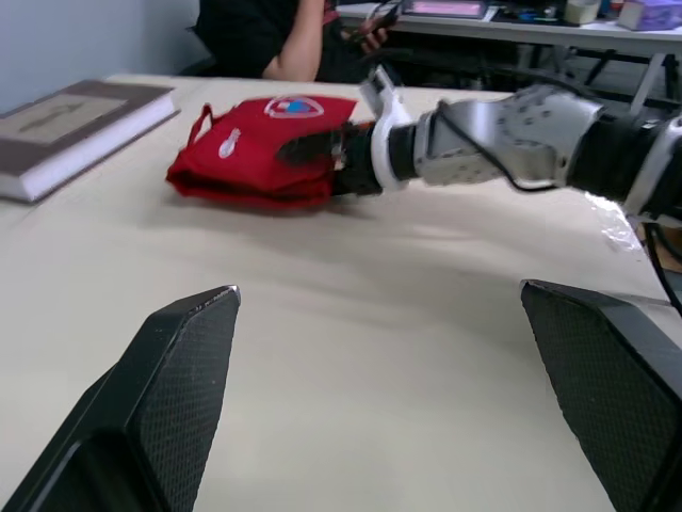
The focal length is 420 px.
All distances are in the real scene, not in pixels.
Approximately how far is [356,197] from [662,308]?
28.4 cm

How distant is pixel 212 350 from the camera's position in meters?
0.08

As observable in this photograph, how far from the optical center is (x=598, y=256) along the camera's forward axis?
36.4 cm

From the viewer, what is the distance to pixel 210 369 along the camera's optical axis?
0.269ft

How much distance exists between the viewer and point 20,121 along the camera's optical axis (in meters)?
0.60

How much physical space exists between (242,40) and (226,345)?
974mm

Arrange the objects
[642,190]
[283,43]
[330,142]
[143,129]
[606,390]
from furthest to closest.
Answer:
[283,43], [143,129], [330,142], [642,190], [606,390]

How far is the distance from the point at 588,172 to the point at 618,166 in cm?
1.8

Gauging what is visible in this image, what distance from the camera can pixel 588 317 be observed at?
76 millimetres

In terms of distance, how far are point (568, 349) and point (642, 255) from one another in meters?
0.35

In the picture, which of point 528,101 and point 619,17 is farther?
point 619,17

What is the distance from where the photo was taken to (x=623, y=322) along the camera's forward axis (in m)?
0.07

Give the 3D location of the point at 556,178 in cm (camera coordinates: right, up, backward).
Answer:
(15.7, 5.7, -30.5)

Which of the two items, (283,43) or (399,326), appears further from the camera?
(283,43)

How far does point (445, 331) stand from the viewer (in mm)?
306

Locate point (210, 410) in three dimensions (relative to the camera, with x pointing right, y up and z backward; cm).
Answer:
(-2.6, -3.0, -8.1)

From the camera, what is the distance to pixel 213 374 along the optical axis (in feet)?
0.28

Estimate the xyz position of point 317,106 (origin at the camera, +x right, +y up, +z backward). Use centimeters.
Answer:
(-3.1, 18.2, -50.7)

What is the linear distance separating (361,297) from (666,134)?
0.756 feet

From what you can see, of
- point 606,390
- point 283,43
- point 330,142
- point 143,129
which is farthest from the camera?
point 283,43

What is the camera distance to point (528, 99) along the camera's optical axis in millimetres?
306
